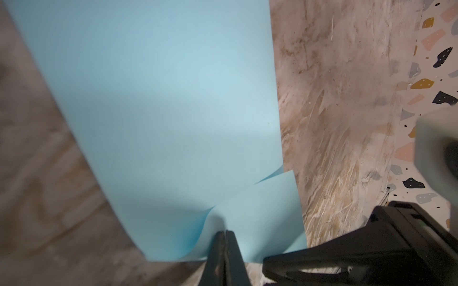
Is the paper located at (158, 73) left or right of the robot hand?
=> left
